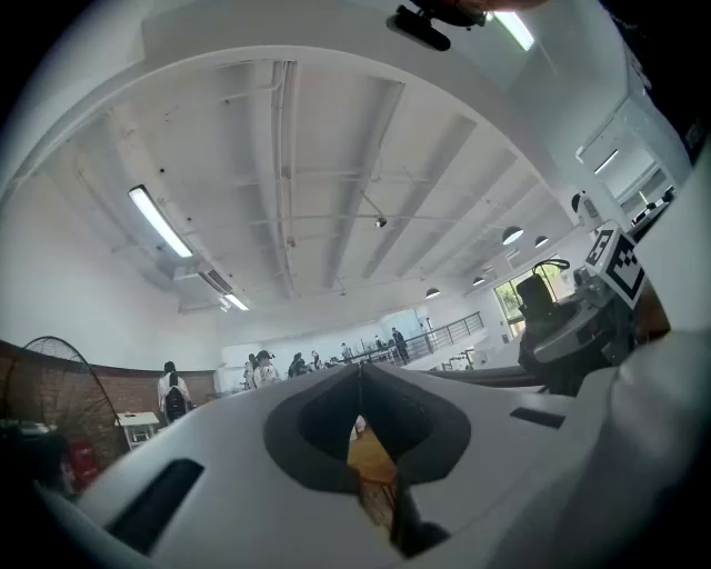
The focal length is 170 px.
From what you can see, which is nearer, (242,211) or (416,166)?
(242,211)

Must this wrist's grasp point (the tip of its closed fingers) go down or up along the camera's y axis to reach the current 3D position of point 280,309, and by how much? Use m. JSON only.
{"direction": "down", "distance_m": 0.722}

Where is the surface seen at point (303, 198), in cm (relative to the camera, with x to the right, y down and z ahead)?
(-76.8, -123.1, 220.8)

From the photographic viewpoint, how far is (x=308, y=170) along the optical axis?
6.060 ft

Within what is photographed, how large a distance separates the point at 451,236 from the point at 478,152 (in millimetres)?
2453

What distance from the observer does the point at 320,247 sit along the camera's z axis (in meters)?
3.410

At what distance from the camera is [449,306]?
5.729 meters

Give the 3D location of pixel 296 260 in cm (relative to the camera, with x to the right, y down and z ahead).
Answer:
(-135.0, -51.0, 356.5)

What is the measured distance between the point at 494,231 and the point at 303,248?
561.5 centimetres

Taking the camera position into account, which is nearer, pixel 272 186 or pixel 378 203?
pixel 272 186

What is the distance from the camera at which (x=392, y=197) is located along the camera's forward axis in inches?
107.00

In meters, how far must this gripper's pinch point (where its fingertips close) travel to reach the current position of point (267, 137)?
2.055

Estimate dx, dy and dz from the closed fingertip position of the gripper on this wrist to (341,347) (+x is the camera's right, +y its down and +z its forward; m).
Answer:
(-0.515, 2.022, 5.137)

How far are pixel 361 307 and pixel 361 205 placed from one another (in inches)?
132.27

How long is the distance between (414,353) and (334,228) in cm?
470.5

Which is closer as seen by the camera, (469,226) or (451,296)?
(469,226)

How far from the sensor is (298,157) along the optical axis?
5.378 ft

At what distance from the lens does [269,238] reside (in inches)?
103.12

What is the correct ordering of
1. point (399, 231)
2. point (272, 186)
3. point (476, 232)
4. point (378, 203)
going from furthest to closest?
point (476, 232) > point (399, 231) > point (378, 203) > point (272, 186)

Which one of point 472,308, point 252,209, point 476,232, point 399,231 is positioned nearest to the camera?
point 252,209

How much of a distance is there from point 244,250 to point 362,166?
239.2 cm

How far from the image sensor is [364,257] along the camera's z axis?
4.493 meters

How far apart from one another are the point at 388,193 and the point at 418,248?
256.2 cm

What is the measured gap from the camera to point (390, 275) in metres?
5.814

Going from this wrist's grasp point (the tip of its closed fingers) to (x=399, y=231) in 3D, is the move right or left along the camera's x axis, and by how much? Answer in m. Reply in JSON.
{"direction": "right", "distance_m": 0.937}

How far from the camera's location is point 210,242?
212.2cm

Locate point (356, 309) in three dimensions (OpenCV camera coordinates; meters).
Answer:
(-0.036, 0.816, 5.225)
